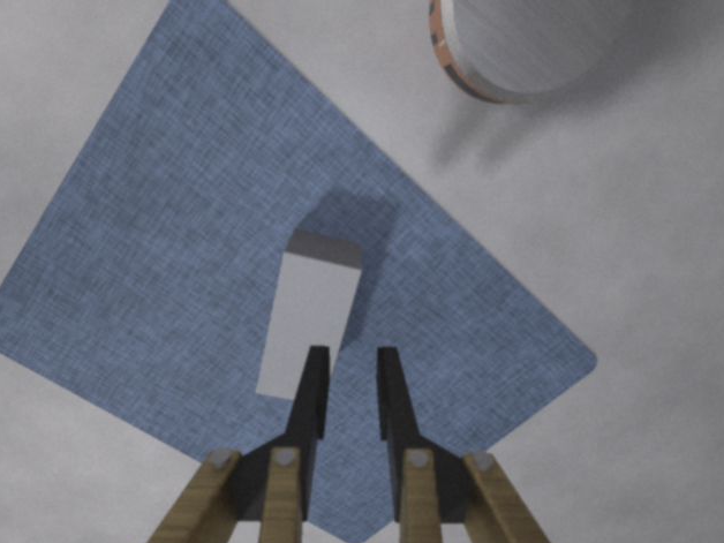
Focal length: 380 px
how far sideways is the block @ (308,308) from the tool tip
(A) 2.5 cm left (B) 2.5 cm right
(A) 2.5 cm left
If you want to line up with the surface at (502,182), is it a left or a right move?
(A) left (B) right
(B) right
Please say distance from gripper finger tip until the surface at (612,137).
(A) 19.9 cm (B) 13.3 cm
(A) 19.9 cm
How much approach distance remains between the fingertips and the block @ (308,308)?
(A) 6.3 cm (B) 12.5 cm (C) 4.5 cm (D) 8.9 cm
(A) 6.3 cm
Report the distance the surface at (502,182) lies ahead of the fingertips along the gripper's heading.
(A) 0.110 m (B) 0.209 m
(A) 0.110 m
